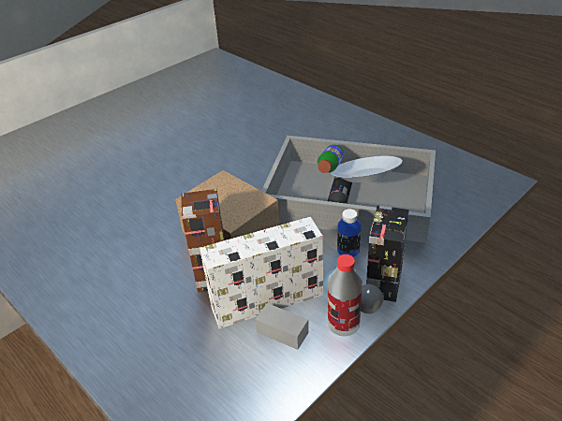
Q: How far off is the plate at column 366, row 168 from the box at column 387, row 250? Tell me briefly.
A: ~39 centimeters
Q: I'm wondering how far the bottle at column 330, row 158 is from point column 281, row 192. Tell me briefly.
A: My estimate is 17 centimeters.
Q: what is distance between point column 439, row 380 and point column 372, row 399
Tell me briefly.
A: ~23 centimeters
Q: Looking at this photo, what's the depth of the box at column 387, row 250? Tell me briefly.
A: That's 102 centimeters.
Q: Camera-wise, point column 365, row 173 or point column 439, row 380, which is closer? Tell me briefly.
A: Point column 365, row 173 is the nearer one.
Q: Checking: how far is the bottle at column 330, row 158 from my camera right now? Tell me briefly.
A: The camera is 129 centimeters from the bottle at column 330, row 158.
